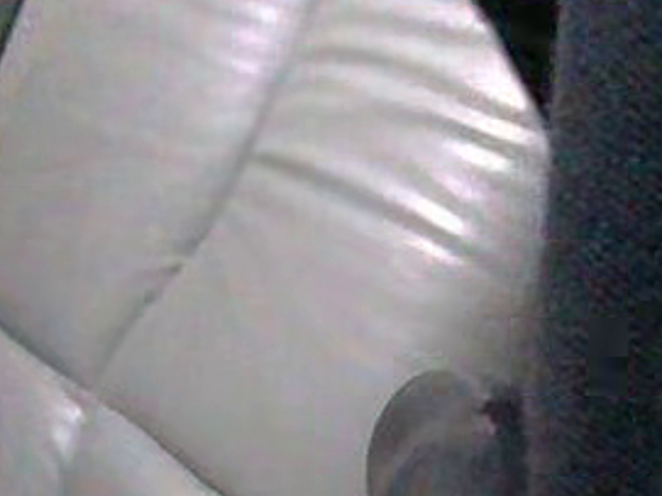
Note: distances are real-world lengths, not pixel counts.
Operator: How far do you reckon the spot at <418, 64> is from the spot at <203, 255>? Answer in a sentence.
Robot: The segment joining the spot at <418, 64> and the spot at <203, 255> has a length of 172 millimetres.
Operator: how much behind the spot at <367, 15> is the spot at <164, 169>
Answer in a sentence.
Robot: From the camera, the spot at <164, 169> is more distant than the spot at <367, 15> by 89 millimetres.
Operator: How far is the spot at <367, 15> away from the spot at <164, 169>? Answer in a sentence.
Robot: The vector from the spot at <367, 15> to the spot at <164, 169> has a length of 167 millimetres.
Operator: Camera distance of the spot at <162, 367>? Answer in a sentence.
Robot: Measured from the camera, the spot at <162, 367> is 575 millimetres away.
